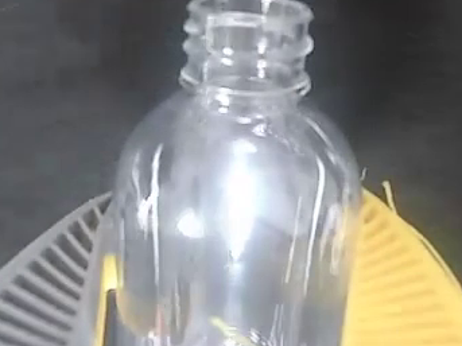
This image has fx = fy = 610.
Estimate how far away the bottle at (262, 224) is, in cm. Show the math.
Physical span ≈ 4.6 cm
Endpoints: (109, 224), (357, 224)
Apparent span = 357 − 109 = 248 px
Distance = focal length × physical span / apparent span = 610 × 4.6 / 248 = 11.3 cm
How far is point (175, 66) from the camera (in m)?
0.141
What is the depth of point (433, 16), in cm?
13.1
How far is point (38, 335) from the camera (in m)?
0.091
